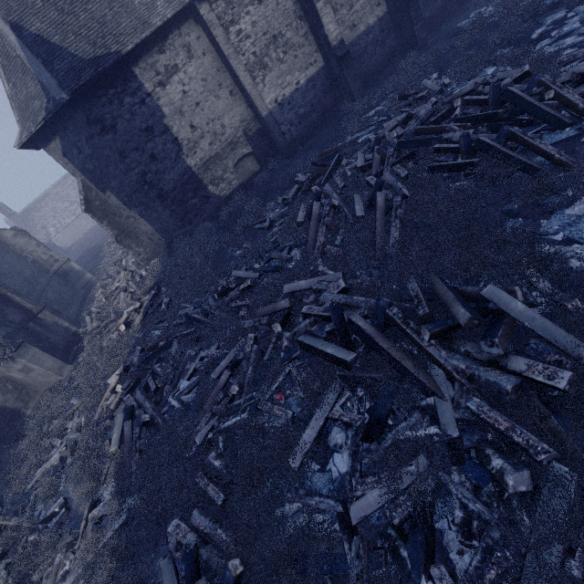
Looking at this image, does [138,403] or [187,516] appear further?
[138,403]

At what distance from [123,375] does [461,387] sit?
8918mm

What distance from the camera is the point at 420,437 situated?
3777mm

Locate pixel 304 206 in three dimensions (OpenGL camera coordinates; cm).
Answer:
(40, 279, -956)

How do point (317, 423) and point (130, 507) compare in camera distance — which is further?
point (130, 507)

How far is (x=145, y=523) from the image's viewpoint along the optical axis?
5270 millimetres

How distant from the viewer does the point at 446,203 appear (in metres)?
6.01

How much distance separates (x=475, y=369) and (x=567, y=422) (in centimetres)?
92

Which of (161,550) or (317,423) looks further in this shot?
(161,550)

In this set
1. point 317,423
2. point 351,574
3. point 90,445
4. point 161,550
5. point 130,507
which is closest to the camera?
point 351,574

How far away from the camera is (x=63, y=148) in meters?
12.8

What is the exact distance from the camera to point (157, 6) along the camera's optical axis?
11203 mm

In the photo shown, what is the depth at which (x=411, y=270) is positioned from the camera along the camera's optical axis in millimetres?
5488

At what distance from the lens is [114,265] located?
64.8 ft

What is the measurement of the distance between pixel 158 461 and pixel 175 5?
15.4 m

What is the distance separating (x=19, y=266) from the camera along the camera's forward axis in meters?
16.5

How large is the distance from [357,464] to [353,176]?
8020mm

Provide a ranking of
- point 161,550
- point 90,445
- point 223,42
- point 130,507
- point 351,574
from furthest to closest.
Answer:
point 223,42
point 90,445
point 130,507
point 161,550
point 351,574

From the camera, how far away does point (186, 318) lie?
8.85m

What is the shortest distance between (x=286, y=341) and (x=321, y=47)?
1464cm

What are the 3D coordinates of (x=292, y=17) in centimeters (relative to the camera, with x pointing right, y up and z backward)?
(2, 1208, -1286)

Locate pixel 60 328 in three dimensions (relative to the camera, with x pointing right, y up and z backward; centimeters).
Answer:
(-1082, -169, -1366)

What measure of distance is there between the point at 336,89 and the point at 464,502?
1722 cm
